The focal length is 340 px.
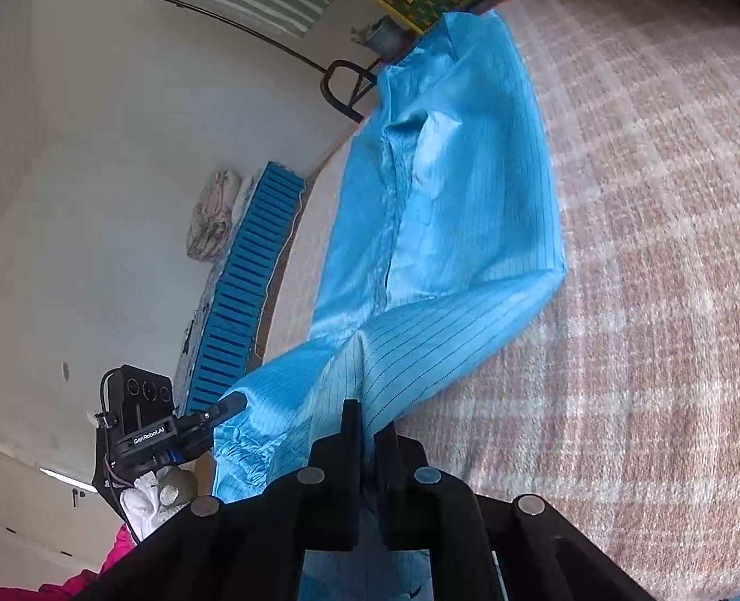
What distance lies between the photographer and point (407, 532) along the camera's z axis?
6.2 centimetres

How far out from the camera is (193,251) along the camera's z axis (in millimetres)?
2510

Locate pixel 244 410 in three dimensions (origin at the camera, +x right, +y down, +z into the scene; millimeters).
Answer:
(-110, 96, 271)

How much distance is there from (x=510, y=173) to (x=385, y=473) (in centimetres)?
20.7

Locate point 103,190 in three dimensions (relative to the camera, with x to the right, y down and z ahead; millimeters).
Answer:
(-2251, -985, 2106)

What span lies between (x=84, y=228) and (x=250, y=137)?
163.2 centimetres

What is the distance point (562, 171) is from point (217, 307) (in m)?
1.873

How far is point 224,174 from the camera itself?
7.287 ft

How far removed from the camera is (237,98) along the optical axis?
1.652 m

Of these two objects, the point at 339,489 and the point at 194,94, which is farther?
the point at 194,94

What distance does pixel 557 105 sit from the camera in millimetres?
190

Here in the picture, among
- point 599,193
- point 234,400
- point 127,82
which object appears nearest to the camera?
point 599,193

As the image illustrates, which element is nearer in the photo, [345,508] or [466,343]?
[345,508]

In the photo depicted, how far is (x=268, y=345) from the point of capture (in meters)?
0.601

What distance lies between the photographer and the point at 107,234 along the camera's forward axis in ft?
6.992

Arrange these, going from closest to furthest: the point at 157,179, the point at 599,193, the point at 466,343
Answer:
1. the point at 466,343
2. the point at 599,193
3. the point at 157,179

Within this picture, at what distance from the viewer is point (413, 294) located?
0.796ft

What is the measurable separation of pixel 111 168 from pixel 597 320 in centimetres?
331.1

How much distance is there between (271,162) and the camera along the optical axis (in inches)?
84.94

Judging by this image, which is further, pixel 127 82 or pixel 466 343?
pixel 127 82

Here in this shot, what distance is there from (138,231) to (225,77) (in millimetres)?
1530

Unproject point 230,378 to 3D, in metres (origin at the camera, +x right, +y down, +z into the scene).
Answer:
(-0.768, 0.423, 1.718)

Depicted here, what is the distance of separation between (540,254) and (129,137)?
2897 mm
